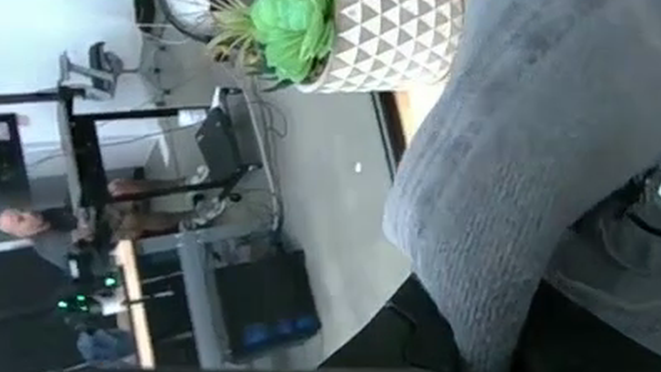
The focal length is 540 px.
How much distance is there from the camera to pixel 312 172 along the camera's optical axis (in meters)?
2.86

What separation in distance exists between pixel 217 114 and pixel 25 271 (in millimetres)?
1394

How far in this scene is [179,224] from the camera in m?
3.59

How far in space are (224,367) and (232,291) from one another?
1.270 ft

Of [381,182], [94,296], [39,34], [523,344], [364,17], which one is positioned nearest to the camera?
[523,344]

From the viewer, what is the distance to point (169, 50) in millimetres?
4948

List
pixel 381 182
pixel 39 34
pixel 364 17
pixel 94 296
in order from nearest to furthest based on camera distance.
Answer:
pixel 364 17 < pixel 381 182 < pixel 94 296 < pixel 39 34

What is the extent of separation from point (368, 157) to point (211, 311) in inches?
49.90

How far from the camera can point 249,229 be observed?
3384 mm

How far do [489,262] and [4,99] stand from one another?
3400 millimetres

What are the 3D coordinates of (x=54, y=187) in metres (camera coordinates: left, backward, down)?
(1.489, -3.217, 0.005)

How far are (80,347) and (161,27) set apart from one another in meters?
2.94

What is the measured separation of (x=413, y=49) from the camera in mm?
450

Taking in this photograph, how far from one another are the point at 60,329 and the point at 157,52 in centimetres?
281.4

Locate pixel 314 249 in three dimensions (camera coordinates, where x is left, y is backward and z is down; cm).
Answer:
(7.2, -297.9, 34.1)

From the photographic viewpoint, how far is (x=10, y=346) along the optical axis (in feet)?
10.81

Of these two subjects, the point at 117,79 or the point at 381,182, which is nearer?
the point at 381,182

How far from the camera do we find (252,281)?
301.8cm

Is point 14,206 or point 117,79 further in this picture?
point 117,79

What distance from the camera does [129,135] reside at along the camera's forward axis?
191.20 inches

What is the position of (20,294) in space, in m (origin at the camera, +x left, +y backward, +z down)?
(1.718, -3.347, 0.608)

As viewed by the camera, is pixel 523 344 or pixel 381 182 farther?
pixel 381 182

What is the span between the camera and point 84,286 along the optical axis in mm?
3242
